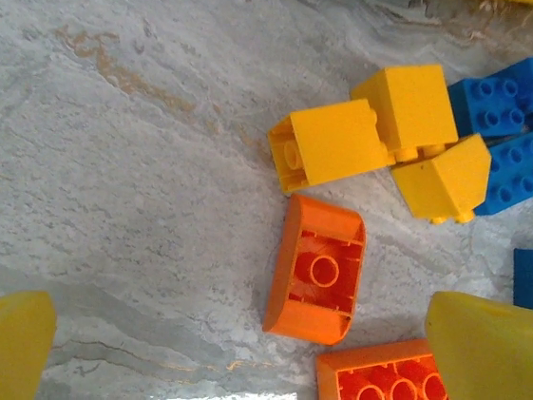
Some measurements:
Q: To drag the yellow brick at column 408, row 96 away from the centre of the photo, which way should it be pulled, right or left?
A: Right
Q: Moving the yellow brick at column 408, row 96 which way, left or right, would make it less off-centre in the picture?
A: Left
